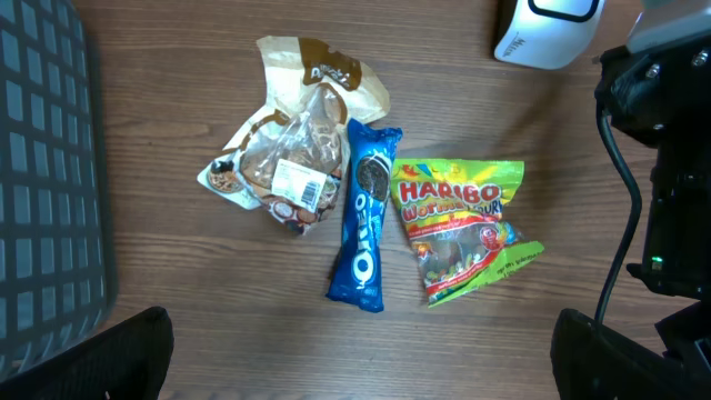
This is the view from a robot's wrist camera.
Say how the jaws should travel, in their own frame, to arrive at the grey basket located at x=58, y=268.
left 9in; down 4in; forward 6in

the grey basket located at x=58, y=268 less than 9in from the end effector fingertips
no

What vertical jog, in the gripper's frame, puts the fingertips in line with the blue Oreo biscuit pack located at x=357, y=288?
down 6in

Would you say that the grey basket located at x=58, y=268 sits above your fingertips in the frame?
yes

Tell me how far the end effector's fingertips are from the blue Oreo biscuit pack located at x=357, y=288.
11in

